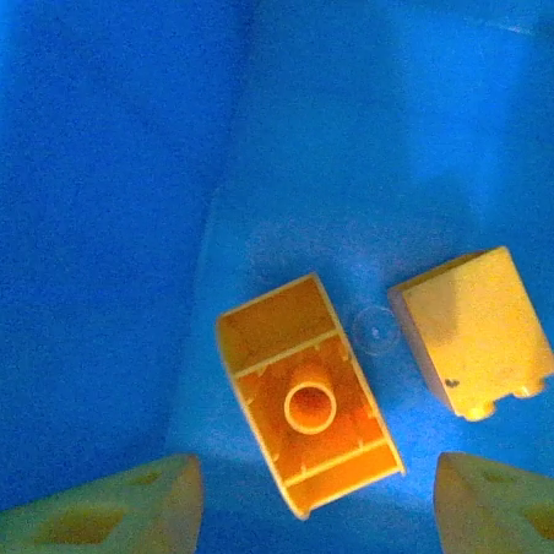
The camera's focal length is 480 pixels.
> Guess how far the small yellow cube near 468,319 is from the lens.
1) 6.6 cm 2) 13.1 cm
2
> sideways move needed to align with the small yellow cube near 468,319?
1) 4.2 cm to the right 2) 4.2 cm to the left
1
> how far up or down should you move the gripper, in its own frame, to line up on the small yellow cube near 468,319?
0.9 cm up
